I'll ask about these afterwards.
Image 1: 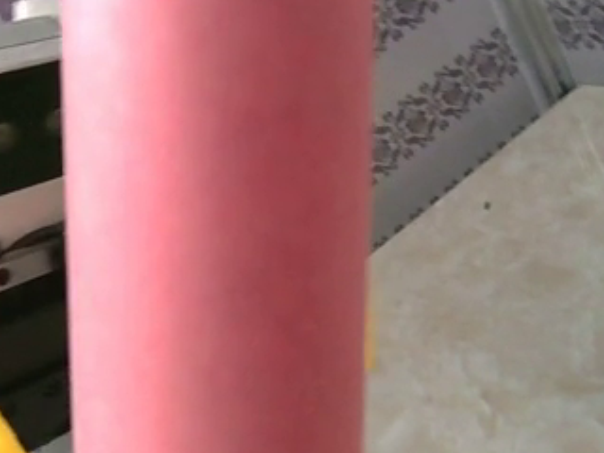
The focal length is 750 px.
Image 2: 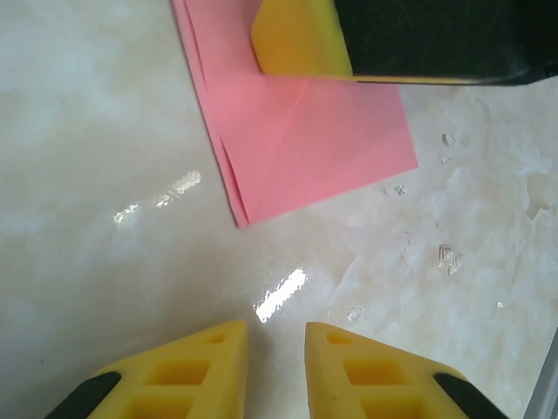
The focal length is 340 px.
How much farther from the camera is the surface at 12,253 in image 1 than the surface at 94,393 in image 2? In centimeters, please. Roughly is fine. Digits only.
15
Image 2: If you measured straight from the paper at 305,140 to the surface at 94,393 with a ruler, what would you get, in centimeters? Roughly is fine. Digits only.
9
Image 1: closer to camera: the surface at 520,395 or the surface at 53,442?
surface at 53,442
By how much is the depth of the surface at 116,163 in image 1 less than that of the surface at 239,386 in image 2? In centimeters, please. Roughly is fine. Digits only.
3
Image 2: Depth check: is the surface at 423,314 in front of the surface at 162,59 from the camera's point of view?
No
